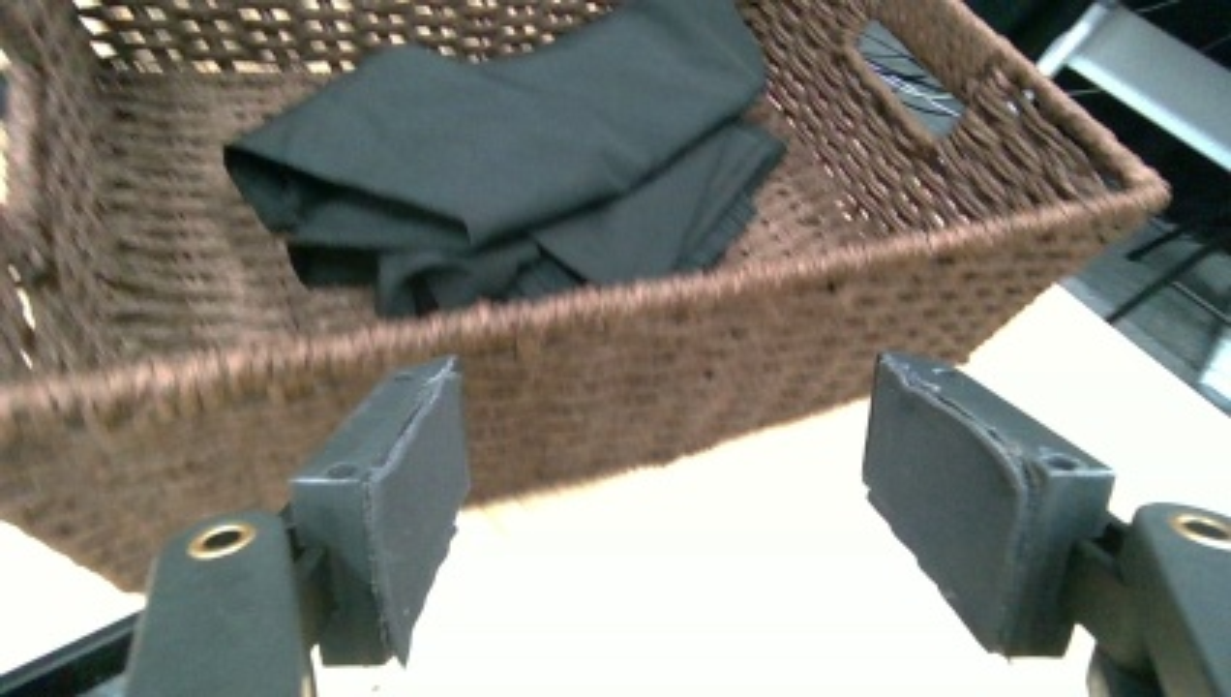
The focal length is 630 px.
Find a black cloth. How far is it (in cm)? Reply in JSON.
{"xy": [535, 172], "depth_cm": 26.7}
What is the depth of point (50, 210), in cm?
20.7
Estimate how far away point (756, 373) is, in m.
0.223
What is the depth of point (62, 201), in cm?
21.8
